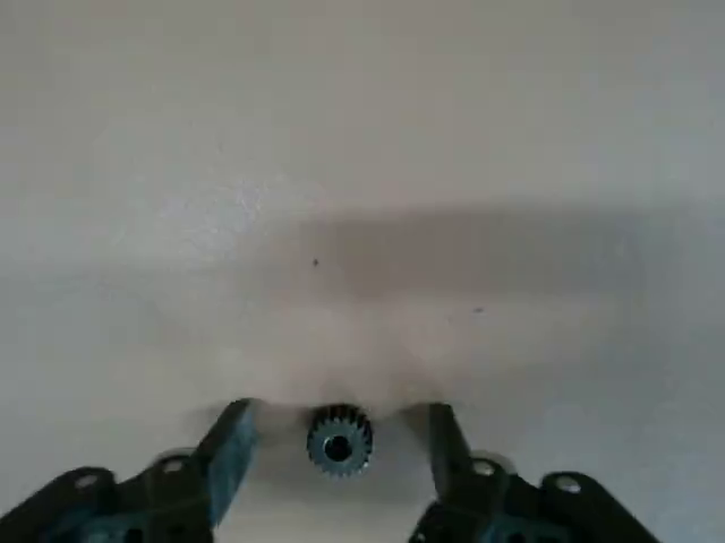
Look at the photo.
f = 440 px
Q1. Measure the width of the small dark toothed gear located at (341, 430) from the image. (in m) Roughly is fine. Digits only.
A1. 0.02

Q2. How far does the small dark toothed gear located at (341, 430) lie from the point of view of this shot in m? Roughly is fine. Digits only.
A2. 0.14

